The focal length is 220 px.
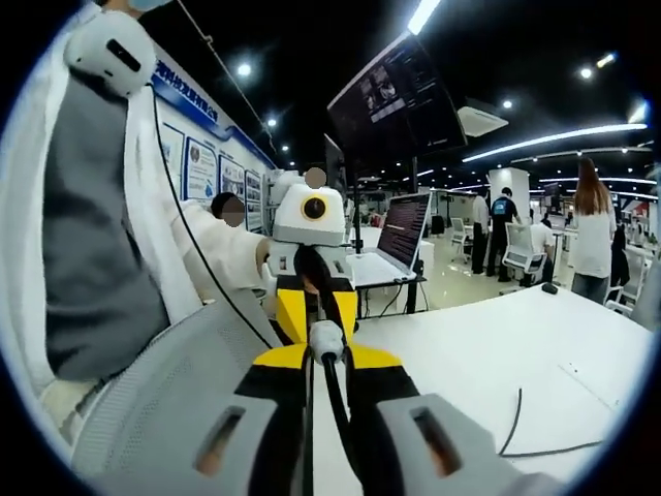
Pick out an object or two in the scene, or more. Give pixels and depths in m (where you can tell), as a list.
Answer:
- gland (325, 336): 0.125 m
- black cable (337, 398)

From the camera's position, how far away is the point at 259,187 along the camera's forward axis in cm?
410.5

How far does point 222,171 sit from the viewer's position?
2.34 metres

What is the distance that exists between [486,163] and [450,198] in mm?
1571

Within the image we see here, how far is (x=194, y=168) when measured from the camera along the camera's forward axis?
169.2 cm

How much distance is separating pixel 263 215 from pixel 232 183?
5.595ft

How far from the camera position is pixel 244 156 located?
3095 millimetres

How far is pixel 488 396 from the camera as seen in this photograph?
0.26m

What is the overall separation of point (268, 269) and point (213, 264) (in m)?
0.19

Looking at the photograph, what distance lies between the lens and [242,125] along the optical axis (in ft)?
9.00

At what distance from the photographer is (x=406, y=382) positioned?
6.7 cm

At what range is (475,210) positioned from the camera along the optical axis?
3147 millimetres

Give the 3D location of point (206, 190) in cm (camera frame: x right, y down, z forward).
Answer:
(-131.0, -61.4, 196.4)

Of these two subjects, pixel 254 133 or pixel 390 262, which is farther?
pixel 254 133

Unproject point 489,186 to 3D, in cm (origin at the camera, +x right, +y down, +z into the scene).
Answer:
(450.0, -177.8, 480.6)

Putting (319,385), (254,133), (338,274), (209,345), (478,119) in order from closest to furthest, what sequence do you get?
(338,274)
(209,345)
(319,385)
(478,119)
(254,133)

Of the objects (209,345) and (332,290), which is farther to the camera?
(209,345)

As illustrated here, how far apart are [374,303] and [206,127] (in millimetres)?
2663
